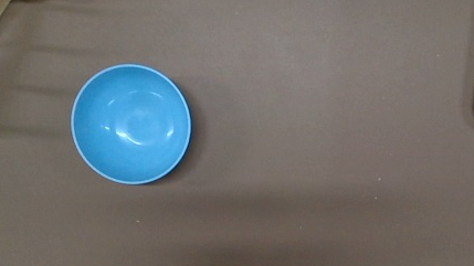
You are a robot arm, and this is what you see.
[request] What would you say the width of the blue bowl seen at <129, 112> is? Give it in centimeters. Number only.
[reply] 13.3
